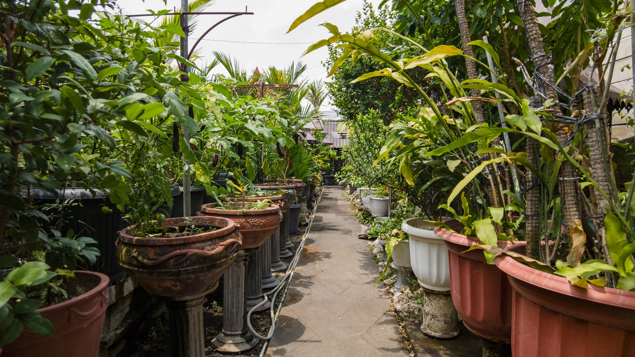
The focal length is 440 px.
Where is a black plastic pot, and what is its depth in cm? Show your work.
Pixel: (91, 224)
Edge pixels: (65, 189), (124, 277)
Apparent span = √((124 - 65)² + (277 - 189)²) = 106 px
Physical span ≈ 43.8 cm
Depth = focal length · physical span / apparent span = 440 · 43.8 / 106 = 181.8 cm
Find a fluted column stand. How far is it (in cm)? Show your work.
Pixel: (235, 309)
Edge pixels: (233, 352), (239, 249)
Apparent span = √((239 - 233)² + (352 - 249)²) = 103 px
Physical span ≈ 53.8 cm
Depth = focal length · physical span / apparent span = 440 · 53.8 / 103 = 229.8 cm
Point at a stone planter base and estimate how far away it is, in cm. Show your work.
Pixel: (439, 315)
Edge pixels: (434, 290), (444, 338)
Apparent span = √((444 - 434)² + (338 - 290)²) = 49 px
Physical span ≈ 26.2 cm
Depth = focal length · physical span / apparent span = 440 · 26.2 / 49 = 235.3 cm
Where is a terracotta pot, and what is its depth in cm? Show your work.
Pixel: (478, 285)
Edge pixels: (453, 219), (500, 341)
Apparent span = √((500 - 453)² + (341 - 219)²) = 131 px
Physical span ≈ 51.0 cm
Depth = focal length · physical span / apparent span = 440 · 51.0 / 131 = 171.3 cm
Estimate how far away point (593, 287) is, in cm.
109.3
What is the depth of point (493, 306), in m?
1.669
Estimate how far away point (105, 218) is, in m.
1.850
